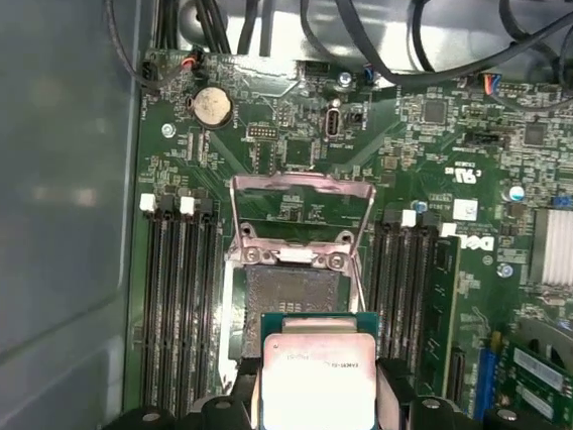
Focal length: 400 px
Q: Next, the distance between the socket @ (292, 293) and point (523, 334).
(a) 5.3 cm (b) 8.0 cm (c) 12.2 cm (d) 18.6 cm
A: c
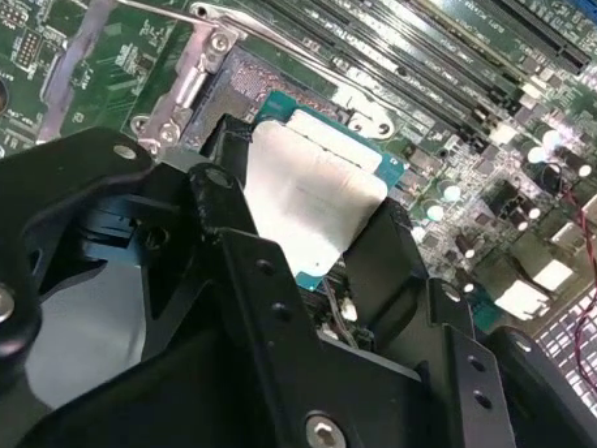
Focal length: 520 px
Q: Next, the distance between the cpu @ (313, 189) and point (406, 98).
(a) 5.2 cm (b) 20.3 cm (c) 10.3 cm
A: c
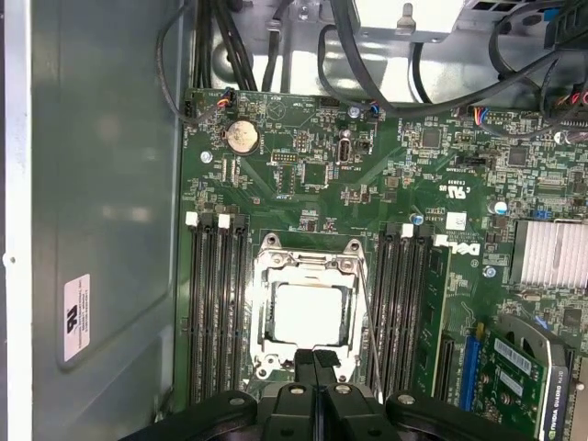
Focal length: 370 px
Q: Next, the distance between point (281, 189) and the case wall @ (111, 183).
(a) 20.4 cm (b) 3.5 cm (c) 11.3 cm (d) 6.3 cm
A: c
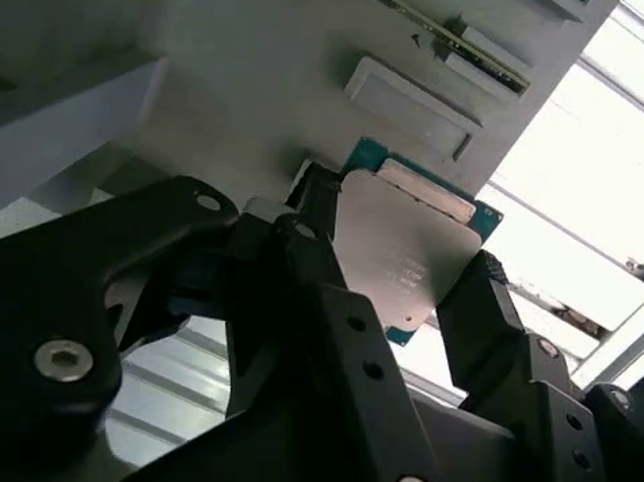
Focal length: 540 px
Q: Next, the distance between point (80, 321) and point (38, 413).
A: 1.5 cm.
